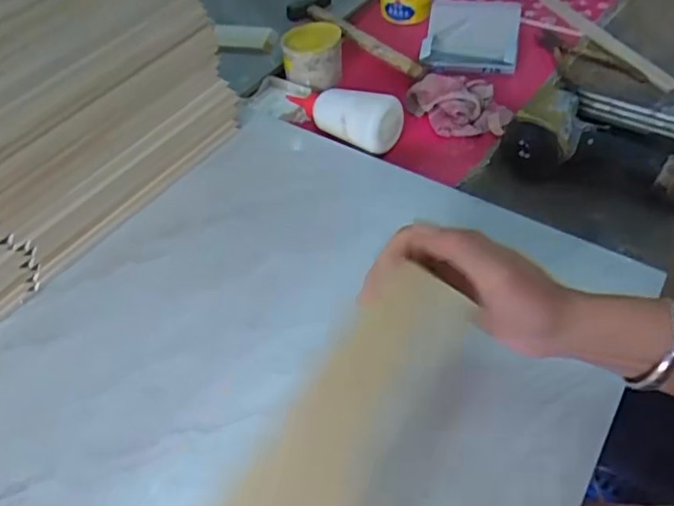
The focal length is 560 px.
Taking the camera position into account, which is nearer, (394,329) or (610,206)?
(394,329)

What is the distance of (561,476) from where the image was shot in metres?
0.382

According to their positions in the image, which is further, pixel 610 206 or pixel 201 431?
pixel 610 206

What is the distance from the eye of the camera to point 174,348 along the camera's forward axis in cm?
46.1

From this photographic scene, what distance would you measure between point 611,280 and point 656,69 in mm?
354

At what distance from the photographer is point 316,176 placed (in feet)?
1.968

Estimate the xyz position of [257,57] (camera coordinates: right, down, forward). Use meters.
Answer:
(-0.114, -0.278, 0.791)

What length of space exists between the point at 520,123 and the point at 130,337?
1.365ft

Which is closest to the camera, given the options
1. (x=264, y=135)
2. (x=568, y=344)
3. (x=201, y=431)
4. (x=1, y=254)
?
(x=568, y=344)

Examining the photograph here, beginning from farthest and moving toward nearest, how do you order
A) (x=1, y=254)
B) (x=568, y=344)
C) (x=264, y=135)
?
(x=264, y=135) > (x=1, y=254) > (x=568, y=344)

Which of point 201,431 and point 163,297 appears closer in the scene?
point 201,431

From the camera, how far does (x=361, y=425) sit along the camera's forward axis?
1.212 ft

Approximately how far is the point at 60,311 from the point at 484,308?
1.206 ft

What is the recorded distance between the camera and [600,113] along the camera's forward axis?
23.91 inches

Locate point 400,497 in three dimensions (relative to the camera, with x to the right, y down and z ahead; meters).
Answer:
(0.041, 0.159, 0.366)

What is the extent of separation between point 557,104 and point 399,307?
0.339 metres

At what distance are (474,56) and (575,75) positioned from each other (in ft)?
0.424

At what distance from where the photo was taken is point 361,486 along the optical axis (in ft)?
1.198

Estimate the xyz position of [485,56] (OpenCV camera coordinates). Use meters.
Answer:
(0.200, -0.265, 0.749)

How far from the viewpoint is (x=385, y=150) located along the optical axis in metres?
0.627

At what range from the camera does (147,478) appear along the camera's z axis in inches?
15.63

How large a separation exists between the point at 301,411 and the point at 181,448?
0.358 ft

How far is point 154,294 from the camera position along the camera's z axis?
1.633 ft
